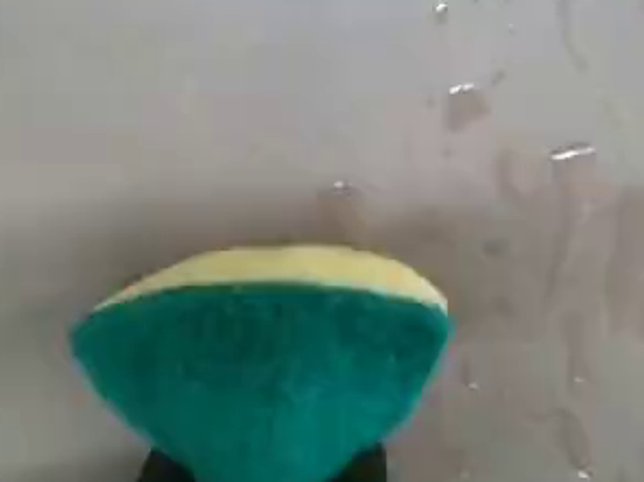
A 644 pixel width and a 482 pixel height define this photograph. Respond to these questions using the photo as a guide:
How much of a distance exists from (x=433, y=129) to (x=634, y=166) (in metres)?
0.04

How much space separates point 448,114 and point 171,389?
8.2cm

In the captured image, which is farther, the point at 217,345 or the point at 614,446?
the point at 614,446

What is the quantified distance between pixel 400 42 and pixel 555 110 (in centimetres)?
3.5

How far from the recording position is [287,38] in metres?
0.17

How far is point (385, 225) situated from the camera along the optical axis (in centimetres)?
17.8

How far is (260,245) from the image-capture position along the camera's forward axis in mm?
179

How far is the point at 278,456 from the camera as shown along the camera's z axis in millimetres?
123

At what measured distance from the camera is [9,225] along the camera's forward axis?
17.9 cm

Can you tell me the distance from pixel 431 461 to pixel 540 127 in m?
0.08

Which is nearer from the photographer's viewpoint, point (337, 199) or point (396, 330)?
point (396, 330)

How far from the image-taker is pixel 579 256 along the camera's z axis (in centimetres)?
17.8

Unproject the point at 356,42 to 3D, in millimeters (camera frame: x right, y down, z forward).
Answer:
(7, -40, 170)

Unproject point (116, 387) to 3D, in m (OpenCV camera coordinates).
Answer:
(-0.031, 0.022, 0.130)

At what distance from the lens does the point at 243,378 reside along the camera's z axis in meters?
0.12

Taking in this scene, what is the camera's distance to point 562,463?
0.19 m

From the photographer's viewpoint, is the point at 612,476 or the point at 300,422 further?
the point at 612,476
